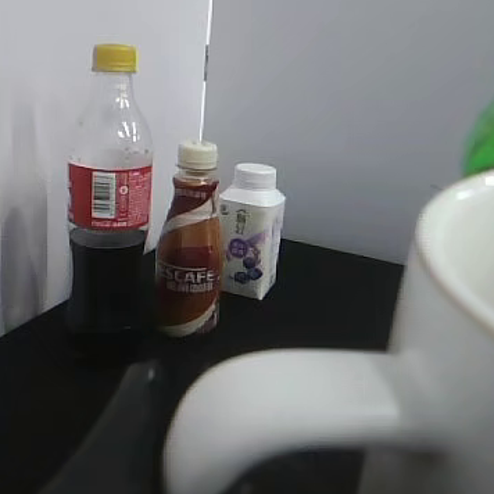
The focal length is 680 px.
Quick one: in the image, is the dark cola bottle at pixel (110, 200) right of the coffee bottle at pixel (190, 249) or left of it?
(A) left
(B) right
A
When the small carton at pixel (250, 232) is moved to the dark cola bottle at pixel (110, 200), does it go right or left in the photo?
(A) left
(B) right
A
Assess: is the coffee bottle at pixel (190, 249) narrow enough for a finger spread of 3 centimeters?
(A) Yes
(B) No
B
